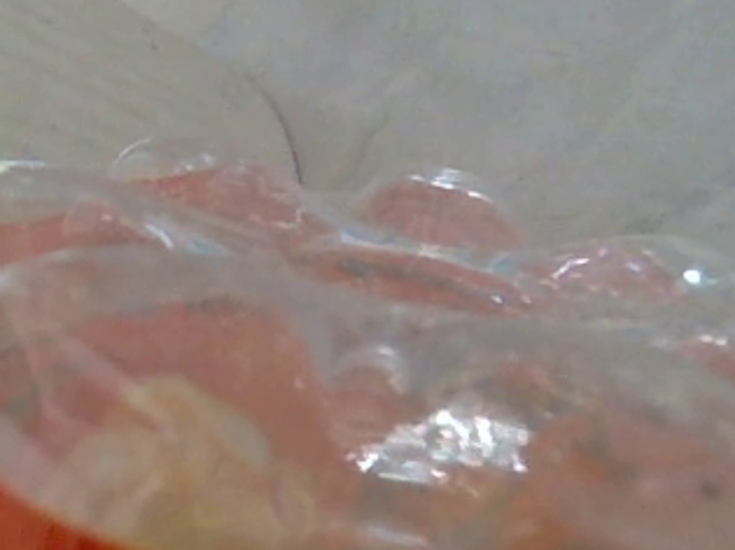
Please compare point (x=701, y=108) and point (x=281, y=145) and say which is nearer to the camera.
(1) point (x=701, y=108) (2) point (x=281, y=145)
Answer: (1)
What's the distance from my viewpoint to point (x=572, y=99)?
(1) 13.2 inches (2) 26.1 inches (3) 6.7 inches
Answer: (1)
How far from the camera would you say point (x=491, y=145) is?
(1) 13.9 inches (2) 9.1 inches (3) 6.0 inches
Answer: (1)
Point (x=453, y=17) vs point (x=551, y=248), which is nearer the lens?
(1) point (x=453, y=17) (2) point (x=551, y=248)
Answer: (2)
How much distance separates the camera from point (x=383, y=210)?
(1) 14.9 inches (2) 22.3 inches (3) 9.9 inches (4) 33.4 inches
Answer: (1)
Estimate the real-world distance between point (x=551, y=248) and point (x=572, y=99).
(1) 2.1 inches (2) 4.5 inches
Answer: (1)
